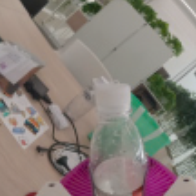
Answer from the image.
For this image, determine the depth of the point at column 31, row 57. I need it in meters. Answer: roughly 0.588 m
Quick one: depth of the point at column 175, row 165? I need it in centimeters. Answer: roughly 270.6 cm
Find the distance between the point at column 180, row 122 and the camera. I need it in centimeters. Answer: roughly 376.2 cm
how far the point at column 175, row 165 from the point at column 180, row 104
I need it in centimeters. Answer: roughly 193.1 cm
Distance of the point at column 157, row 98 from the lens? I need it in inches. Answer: roughly 107.7 in
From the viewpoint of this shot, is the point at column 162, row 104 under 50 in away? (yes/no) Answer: no
